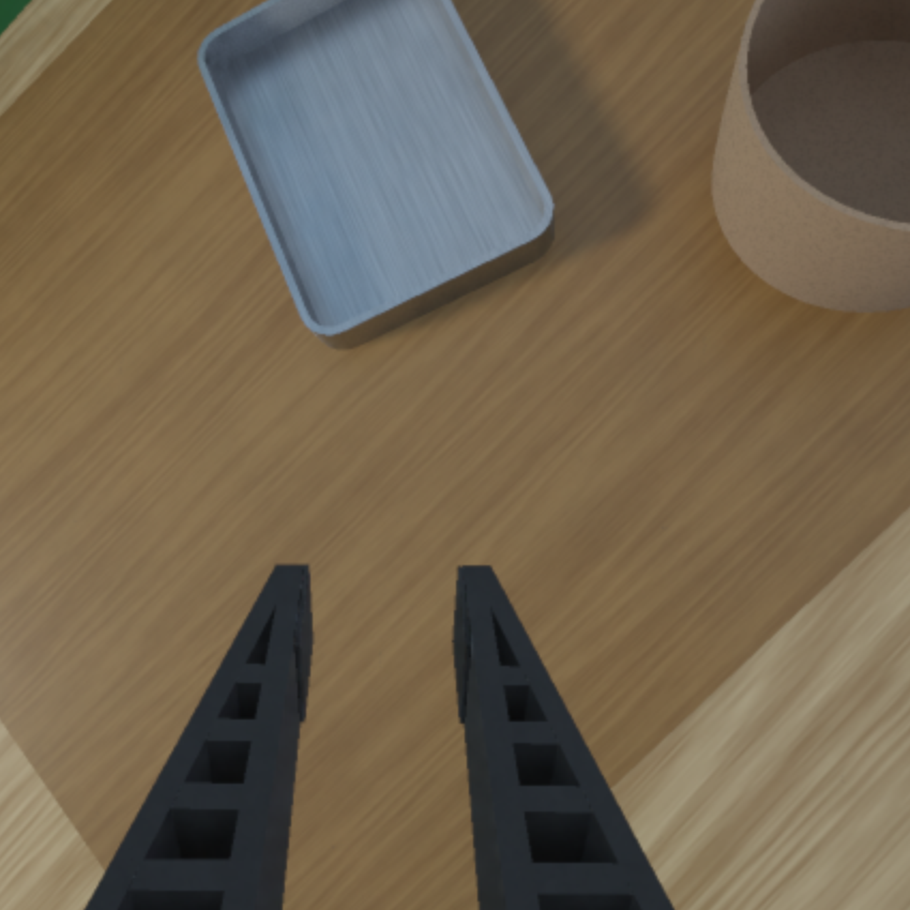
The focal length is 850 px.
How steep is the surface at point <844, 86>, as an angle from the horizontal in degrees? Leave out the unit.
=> 0
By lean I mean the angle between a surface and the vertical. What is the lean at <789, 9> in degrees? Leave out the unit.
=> 1
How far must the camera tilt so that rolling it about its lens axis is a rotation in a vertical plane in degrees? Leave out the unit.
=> 77
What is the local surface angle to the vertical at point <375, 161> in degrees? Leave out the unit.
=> 90
